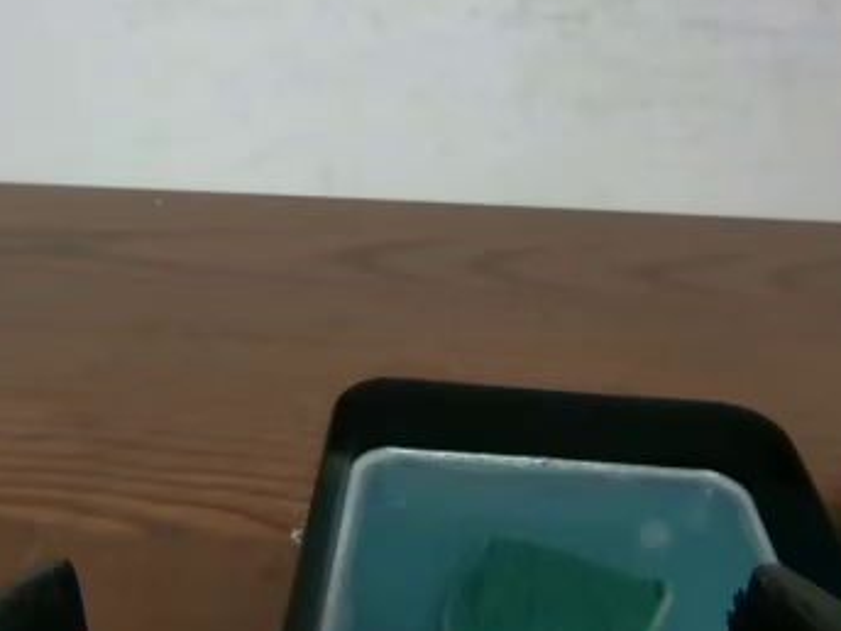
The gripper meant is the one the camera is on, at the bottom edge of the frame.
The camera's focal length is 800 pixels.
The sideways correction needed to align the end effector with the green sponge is 1.7 inches right.
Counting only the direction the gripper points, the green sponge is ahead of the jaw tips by 4.6 inches.
